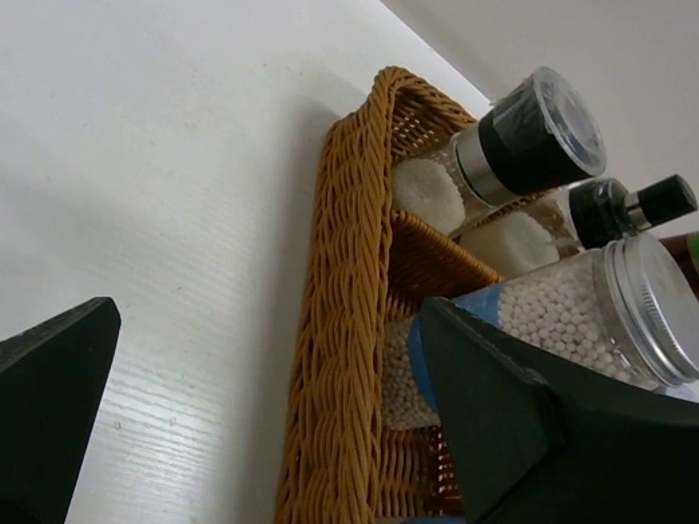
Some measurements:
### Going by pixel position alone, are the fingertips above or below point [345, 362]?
above

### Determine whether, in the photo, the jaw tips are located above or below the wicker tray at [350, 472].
above

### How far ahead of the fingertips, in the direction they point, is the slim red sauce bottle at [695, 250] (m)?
approximately 0.12 metres

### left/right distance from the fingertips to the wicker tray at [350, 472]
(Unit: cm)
right 3 centimetres

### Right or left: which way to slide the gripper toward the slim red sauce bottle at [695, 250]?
right

